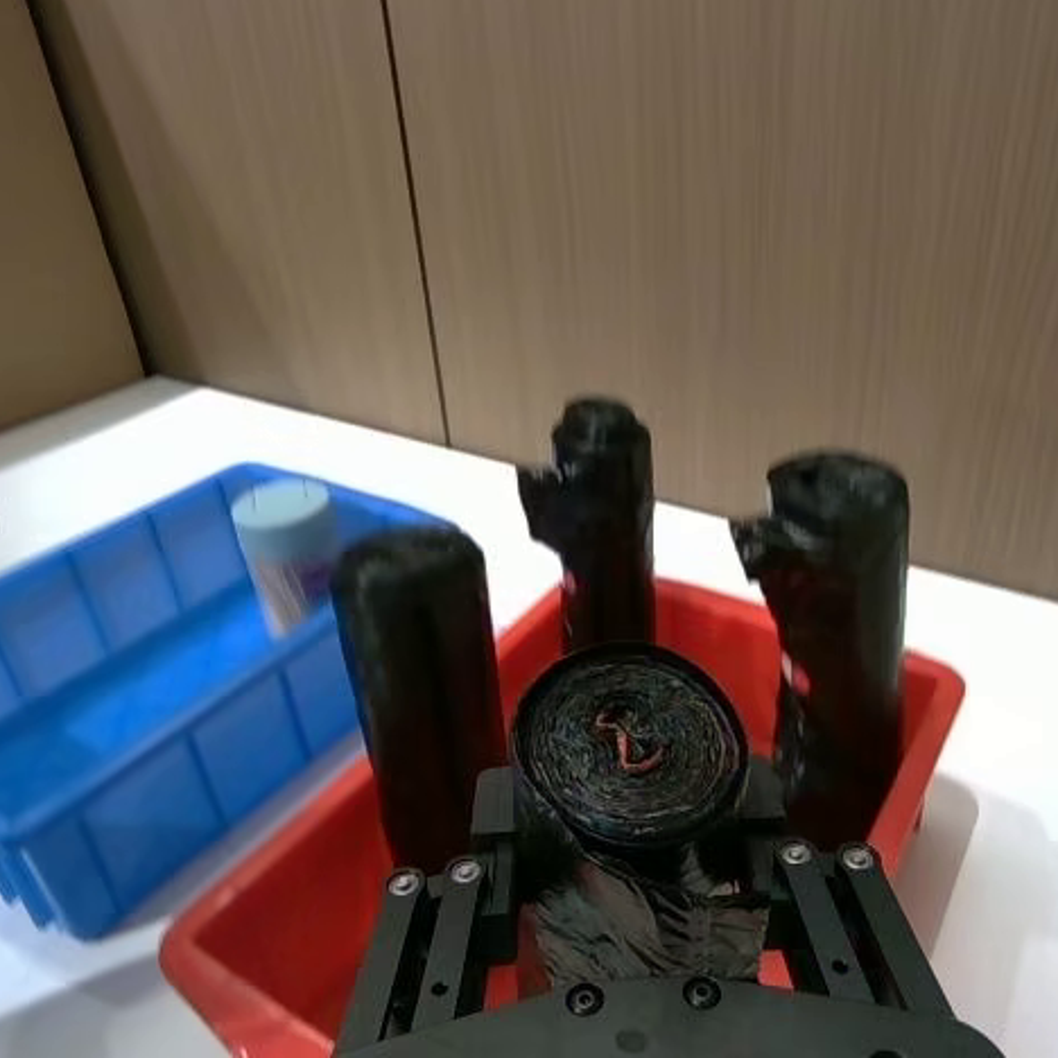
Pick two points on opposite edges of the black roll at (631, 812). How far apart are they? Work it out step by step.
True size ≈ 3.4 cm
Edges: (518, 820), (737, 806)
Size in the image = √((737 − 518)² + (820 − 806)²) = 219 px
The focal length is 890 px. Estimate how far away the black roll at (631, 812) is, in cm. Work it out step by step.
Depth = focal length × true size / size in the image = 890 × 3.4 / 219 = 13.8 cm
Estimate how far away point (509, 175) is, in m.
0.576
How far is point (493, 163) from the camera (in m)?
0.578
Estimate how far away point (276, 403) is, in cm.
82.2
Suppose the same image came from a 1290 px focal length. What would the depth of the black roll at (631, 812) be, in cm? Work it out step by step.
Depth = focal length × true size / size in the image = 1290 × 3.4 / 219 = 20.0 cm
